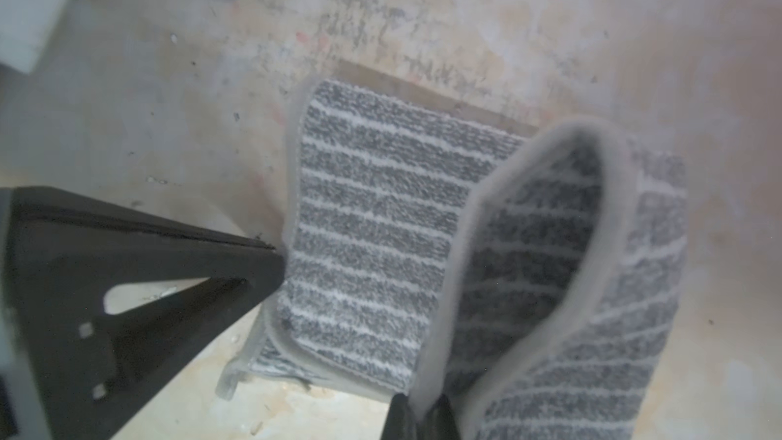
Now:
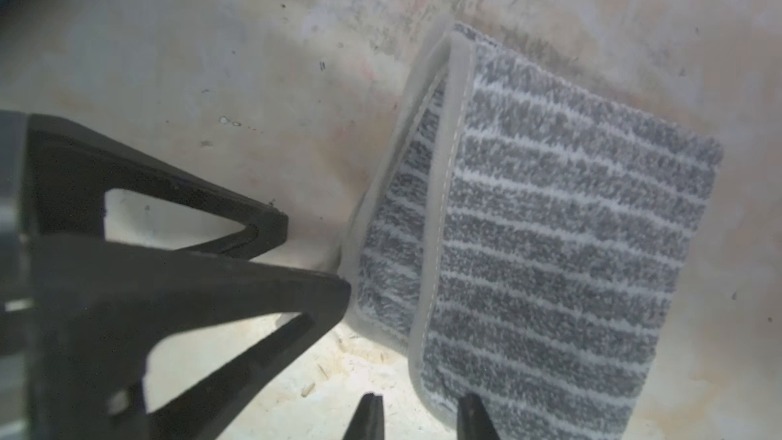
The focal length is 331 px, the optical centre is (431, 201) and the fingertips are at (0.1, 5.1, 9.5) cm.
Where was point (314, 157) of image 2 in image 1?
[238, 205]
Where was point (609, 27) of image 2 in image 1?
[514, 42]
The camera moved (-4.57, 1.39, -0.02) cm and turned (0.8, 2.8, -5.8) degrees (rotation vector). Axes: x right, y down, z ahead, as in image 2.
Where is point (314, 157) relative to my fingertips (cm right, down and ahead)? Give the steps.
Match in image 1: (238, 205)
Lens distortion: small
With the camera's turn undone = (238, 205) rotated by (-0.8, -2.8, 5.8) degrees = (216, 189)
Shift in x = 216 - 314 = -98 px
Pixels from centre = 216 - 431 = -215 px
Depth = (focal length * move right - pixels from centre * move ahead) / shift = (331 * (-4.57) - (-215) * (-0.02)) / (-98) = (-1512.67 - 4.3) / (-98) = -1516.97 / (-98) = 15.5 cm
Right of the camera ≈ -5.5 cm
Down from the camera ≈ -1.9 cm
From the fingertips = (right, down, depth) - fingertips = (-5.5, -1.9, 15.5) - (0.1, 5.1, 9.5) = (-5.6, -7.0, 6.0) cm
Is that point where the fingertips would close? no
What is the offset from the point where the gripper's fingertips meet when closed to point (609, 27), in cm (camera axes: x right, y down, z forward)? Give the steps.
Match in image 1: (514, 42)
Lens distortion: small
With the camera's turn undone = (514, 42) rotated by (-0.8, -2.8, 5.8) degrees = (512, 58)
Shift in x = 512 - 609 = -97 px
Pixels from centre = 512 - 431 = 81 px
Depth = (focal length * move right - pixels from centre * move ahead) / shift = (331 * (-4.57) - 81 * (-0.02)) / (-97) = (-1512.67 - (-1.62)) / (-97) = -1511.05 / (-97) = 15.6 cm
Right of the camera ≈ 8.4 cm
Down from the camera ≈ -7.7 cm
From the fingertips = (right, down, depth) - fingertips = (8.4, -7.7, 15.6) - (0.1, 5.1, 9.5) = (8.3, -12.8, 6.1) cm
Is that point where the fingertips would close? no
